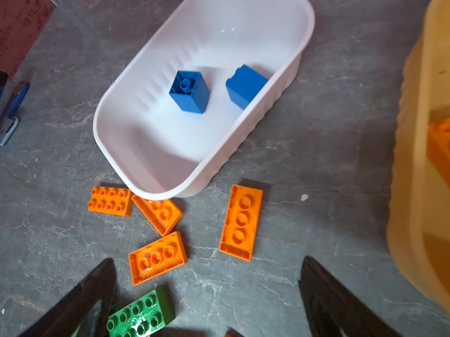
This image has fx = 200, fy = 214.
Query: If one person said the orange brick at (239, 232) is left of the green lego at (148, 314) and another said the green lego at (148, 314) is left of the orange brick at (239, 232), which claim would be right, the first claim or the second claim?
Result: the second claim
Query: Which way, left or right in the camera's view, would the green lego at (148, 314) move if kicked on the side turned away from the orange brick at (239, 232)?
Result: right
